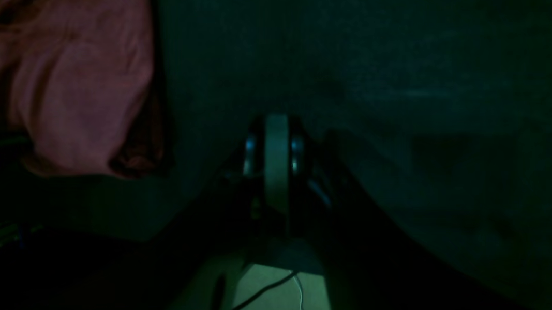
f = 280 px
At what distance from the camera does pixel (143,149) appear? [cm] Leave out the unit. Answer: 24
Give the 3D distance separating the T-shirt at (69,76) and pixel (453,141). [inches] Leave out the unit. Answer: 12
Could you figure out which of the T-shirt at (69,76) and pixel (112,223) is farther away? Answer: pixel (112,223)
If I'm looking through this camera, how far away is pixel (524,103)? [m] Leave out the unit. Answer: 0.12
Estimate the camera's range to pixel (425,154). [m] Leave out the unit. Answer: 0.15
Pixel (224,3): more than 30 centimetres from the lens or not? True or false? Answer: False
